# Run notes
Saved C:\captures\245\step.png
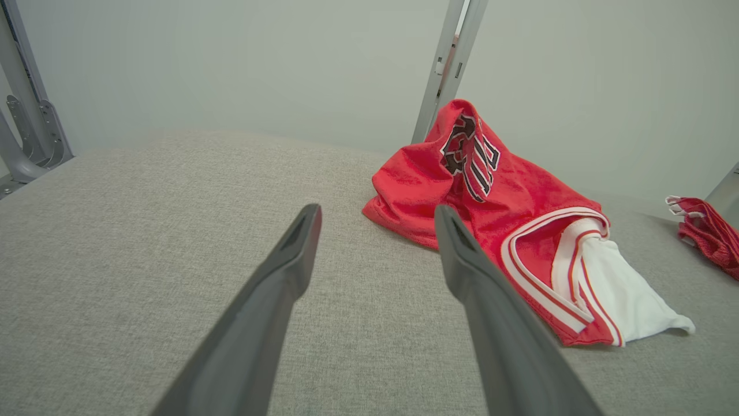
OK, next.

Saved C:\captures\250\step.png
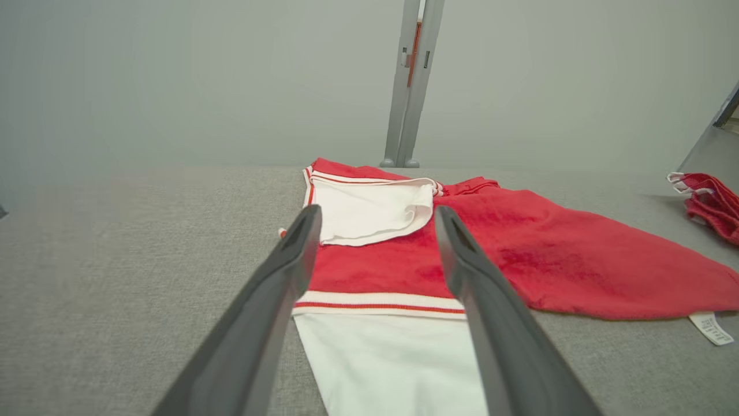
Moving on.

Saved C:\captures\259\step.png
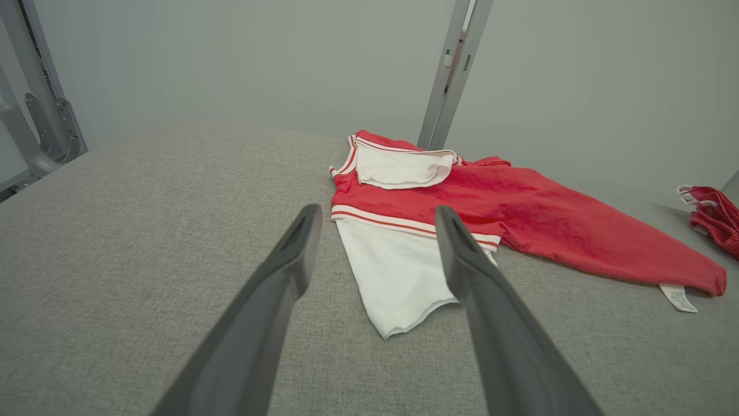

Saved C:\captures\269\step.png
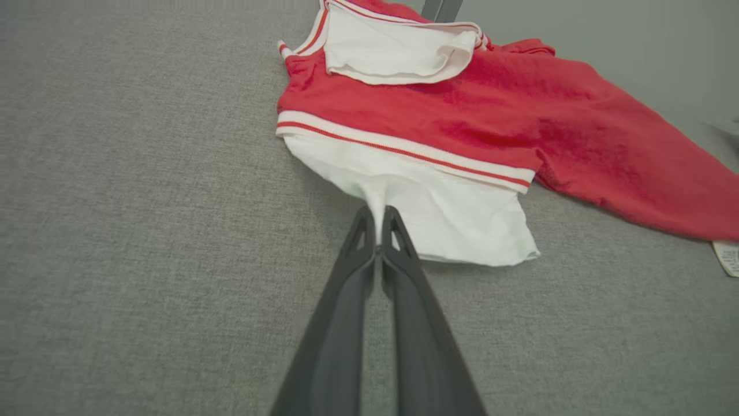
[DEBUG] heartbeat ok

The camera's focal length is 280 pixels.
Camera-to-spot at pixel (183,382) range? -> Maybe 4.2in.
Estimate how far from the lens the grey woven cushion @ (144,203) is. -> It's roughly 5.3in from the lens.
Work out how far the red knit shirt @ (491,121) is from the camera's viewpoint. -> It's about 7.8in away.
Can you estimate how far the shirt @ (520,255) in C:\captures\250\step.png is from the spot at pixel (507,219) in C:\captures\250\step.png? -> Estimated: 1.6in.
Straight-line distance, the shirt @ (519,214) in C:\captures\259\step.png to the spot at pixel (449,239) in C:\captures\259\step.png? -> I get 9.7in.
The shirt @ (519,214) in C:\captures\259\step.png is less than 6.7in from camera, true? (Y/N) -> N.
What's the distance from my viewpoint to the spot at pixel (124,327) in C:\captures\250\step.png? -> I'd say 7.1in.
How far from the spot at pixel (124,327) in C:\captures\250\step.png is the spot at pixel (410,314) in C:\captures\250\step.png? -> Estimated: 7.7in.
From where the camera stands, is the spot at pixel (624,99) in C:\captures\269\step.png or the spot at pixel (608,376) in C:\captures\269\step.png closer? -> Going with the spot at pixel (608,376) in C:\captures\269\step.png.
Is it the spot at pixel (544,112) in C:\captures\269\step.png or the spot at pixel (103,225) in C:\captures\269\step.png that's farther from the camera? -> the spot at pixel (544,112) in C:\captures\269\step.png
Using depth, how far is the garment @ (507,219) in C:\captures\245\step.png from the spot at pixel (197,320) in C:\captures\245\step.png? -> 11.2in or so.
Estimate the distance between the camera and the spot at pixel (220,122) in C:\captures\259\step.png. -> It's roughly 17.4in from the lens.
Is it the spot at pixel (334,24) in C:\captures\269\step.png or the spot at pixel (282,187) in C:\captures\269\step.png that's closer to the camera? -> Pretty sure it's the spot at pixel (282,187) in C:\captures\269\step.png.
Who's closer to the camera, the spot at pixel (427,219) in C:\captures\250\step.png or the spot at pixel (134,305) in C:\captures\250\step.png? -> Looks like the spot at pixel (134,305) in C:\captures\250\step.png.
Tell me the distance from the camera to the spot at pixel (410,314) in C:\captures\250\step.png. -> The spot at pixel (410,314) in C:\captures\250\step.png sits about 8.0in away.
